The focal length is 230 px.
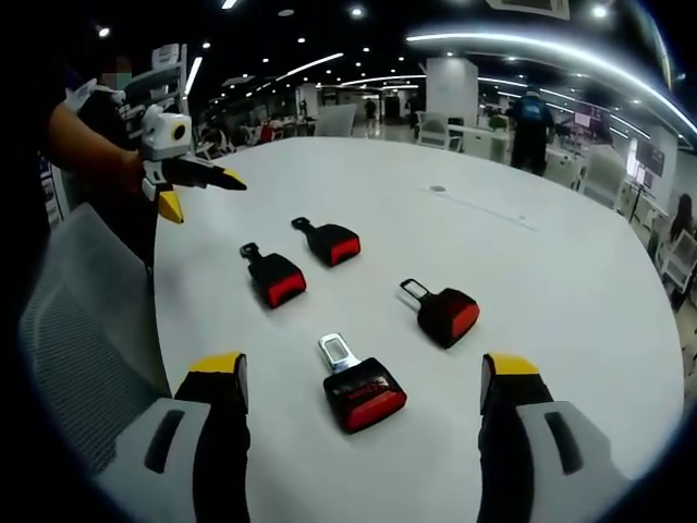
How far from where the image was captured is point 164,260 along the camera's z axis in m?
0.352

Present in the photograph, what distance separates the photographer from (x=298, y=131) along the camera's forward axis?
454.9 centimetres

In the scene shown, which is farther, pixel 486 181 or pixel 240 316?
pixel 486 181

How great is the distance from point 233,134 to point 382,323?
627.1cm

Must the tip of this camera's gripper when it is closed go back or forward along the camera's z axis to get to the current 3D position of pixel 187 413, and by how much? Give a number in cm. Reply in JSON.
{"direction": "back", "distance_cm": 7.1}

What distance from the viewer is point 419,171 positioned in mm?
726

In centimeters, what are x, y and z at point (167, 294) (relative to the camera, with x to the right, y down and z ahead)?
(-29.7, 5.4, 27.4)

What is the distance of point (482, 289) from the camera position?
0.267 metres

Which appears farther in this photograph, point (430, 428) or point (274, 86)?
point (274, 86)

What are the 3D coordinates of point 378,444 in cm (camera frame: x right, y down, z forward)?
(1.8, 13.9, 13.5)

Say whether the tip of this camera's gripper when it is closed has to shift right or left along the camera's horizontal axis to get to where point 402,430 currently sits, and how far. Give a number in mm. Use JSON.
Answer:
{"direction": "right", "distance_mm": 33}

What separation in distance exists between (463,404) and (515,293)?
0.179 meters

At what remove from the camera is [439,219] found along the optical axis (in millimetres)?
434

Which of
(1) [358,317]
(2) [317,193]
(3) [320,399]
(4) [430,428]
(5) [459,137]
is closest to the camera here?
(4) [430,428]

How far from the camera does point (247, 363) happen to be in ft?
0.638

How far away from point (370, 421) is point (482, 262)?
0.913ft

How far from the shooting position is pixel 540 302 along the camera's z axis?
0.773 ft

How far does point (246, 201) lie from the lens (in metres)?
0.583

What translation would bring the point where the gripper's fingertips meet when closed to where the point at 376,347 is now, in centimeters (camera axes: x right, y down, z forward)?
(1.7, 2.1, 8.6)

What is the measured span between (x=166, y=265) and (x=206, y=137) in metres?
5.872

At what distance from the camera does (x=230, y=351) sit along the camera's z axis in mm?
205

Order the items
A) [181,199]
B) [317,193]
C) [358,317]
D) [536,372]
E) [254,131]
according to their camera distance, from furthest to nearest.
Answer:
[254,131] > [181,199] > [317,193] > [358,317] > [536,372]

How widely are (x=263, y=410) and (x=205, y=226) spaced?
0.471m

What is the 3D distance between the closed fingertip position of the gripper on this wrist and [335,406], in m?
0.053

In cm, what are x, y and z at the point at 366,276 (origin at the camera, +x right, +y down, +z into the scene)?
(1.5, 2.0, 30.0)

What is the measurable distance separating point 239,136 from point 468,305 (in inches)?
243.53

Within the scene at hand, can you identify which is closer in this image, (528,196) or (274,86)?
(528,196)
